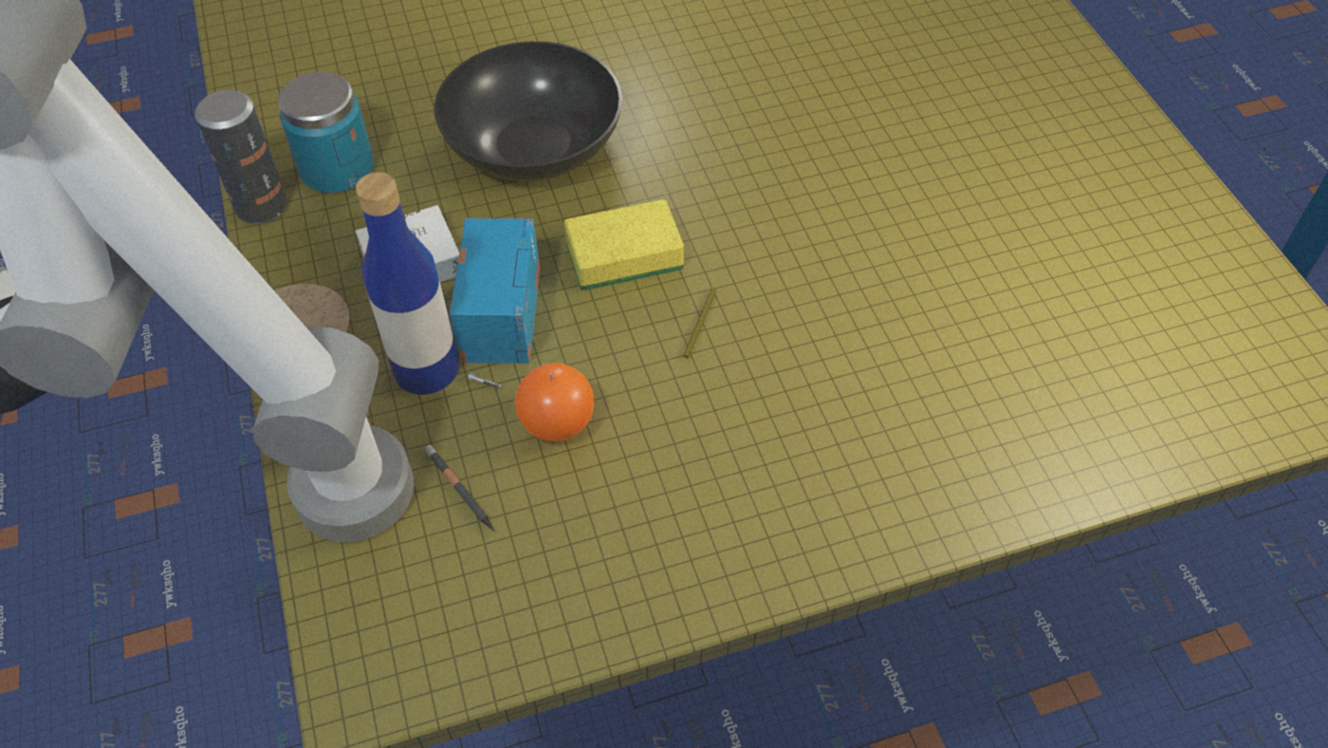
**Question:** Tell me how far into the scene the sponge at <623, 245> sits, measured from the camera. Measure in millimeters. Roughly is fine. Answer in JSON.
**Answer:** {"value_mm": 1164}

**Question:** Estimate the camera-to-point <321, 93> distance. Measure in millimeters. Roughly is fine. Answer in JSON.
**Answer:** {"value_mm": 1197}

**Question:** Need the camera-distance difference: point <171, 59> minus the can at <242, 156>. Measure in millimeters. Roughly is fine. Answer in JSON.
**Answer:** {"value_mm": 1491}

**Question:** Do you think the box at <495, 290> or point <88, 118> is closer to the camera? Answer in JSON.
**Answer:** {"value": "point <88, 118>"}

